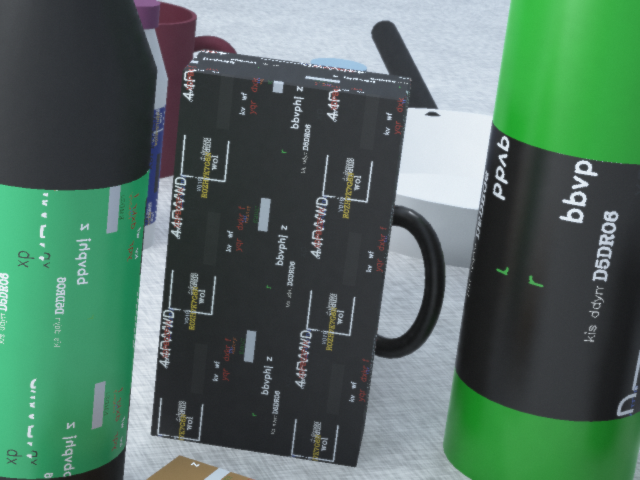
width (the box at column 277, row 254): 0.094m
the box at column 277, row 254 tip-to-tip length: 0.172m
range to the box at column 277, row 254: 0.684m
